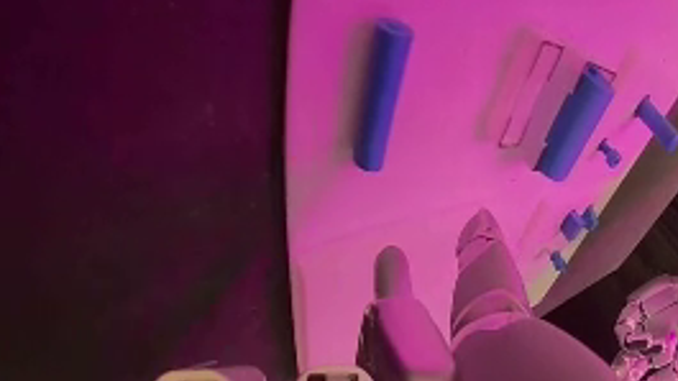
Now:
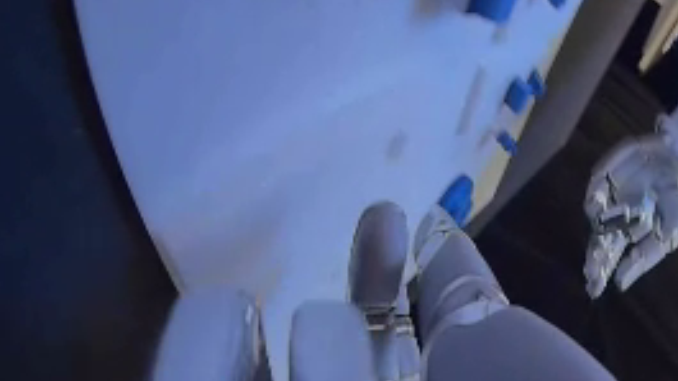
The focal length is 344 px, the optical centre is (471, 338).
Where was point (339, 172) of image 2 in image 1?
[422, 257]
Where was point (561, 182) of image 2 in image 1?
[608, 300]
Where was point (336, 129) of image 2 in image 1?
[427, 228]
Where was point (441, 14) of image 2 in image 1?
[516, 166]
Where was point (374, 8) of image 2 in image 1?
[469, 156]
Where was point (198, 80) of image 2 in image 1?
[351, 178]
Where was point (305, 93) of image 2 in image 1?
[413, 201]
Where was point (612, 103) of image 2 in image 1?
[674, 238]
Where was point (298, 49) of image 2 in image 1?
[414, 174]
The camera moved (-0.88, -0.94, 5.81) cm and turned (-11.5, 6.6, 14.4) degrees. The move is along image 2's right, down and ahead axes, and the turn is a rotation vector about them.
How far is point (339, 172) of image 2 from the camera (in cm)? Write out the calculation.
In image 1: (422, 257)
Lens distortion: too large to triangulate
Depth ≈ 16.6 cm
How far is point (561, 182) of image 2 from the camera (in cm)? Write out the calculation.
In image 1: (608, 300)
Lens distortion: too large to triangulate
Depth ≈ 112.2 cm
